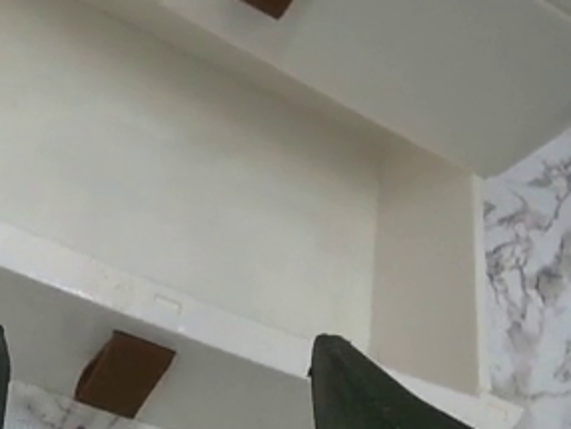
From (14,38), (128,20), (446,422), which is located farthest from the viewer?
(128,20)

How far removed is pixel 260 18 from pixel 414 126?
7.5cm

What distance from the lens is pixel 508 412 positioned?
27.6cm

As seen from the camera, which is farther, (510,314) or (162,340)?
(510,314)

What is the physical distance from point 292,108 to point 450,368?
0.524 feet

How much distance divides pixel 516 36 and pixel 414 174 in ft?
0.367

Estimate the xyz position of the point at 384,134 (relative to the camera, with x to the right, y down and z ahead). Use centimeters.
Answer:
(4.9, -4.0, 41.1)

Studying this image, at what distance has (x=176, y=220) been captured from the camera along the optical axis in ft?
1.106

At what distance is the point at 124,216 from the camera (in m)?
0.324

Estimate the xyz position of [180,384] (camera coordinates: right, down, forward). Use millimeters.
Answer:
(-35, 56, 253)

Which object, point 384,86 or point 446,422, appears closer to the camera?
point 446,422

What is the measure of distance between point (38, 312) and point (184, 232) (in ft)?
0.385

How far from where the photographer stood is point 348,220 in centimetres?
39.1

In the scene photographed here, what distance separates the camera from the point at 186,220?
0.340m

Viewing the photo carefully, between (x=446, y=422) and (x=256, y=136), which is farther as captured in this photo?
(x=256, y=136)

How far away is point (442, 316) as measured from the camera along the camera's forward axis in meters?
0.312

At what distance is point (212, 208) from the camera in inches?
13.81

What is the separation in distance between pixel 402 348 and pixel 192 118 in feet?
0.467

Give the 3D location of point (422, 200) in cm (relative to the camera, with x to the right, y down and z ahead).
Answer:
(6.0, -0.6, 36.3)

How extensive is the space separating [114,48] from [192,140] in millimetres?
57

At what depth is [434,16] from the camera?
0.894ft

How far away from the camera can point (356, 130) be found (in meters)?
0.410

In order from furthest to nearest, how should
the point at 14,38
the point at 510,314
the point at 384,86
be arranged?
the point at 510,314 > the point at 14,38 > the point at 384,86
